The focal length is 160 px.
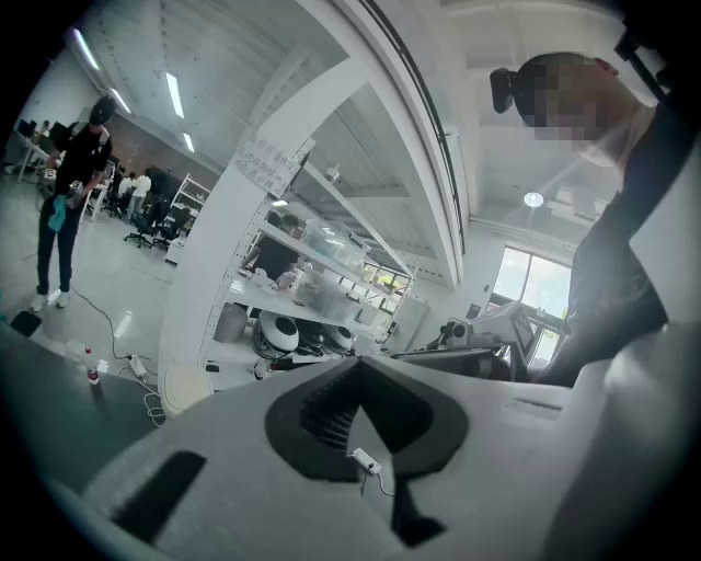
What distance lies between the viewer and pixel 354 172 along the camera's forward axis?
2.310m

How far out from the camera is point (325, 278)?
4.759ft

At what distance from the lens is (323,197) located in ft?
3.992

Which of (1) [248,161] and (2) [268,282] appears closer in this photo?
(1) [248,161]

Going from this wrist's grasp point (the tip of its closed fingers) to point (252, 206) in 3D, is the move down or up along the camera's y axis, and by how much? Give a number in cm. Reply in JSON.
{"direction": "up", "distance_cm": 37.9}

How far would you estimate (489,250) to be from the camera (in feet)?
13.603

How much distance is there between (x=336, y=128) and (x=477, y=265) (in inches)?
189.65

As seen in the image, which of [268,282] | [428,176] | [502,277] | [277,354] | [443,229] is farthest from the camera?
[502,277]

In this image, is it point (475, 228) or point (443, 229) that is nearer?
point (443, 229)

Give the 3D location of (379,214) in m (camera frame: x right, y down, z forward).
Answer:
(0.502, -1.282, 3.209)

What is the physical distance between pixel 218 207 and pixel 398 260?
1.654 metres

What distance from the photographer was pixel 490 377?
0.422 feet

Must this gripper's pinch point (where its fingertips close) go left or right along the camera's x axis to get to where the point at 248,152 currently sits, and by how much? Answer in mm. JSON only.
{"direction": "left", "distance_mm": 474}

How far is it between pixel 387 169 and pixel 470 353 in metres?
2.357

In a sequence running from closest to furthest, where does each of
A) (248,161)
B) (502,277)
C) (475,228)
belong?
(248,161) → (502,277) → (475,228)

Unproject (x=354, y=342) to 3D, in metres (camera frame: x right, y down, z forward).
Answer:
(-0.005, 0.766, 1.865)

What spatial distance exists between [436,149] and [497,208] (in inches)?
172.26

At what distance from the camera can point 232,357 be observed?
859 millimetres

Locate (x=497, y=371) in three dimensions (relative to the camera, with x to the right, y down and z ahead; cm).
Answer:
(15.3, 10.2, 13.0)

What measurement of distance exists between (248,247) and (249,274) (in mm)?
547

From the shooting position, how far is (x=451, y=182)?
2.608 metres

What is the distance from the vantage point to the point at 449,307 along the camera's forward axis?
420.4 cm

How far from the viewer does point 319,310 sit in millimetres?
1344

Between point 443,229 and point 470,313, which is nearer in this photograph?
point 443,229

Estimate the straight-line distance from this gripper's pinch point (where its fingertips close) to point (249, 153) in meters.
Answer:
0.879

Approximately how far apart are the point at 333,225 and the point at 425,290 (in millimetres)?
4019

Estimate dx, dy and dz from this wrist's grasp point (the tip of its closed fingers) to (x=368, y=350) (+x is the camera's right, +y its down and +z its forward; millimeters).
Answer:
(162, 841, 1817)
